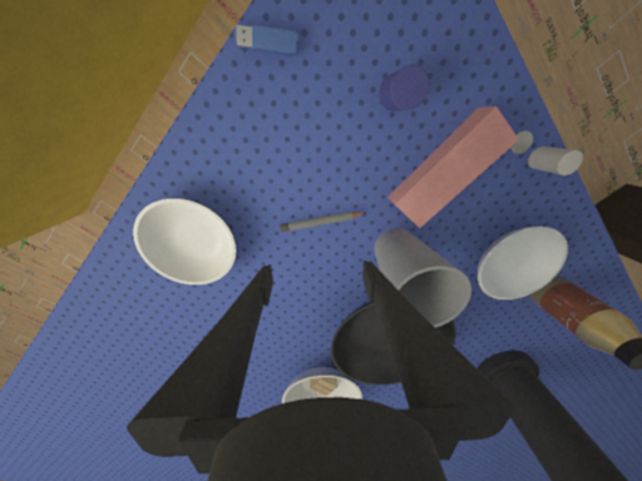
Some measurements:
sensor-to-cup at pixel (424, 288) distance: 241 mm
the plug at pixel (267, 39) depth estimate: 181 mm
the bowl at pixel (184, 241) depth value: 259 mm
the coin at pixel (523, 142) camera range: 231 mm
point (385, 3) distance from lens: 182 mm
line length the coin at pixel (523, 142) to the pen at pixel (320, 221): 210 mm
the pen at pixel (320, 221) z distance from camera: 251 mm
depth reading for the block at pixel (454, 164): 216 mm
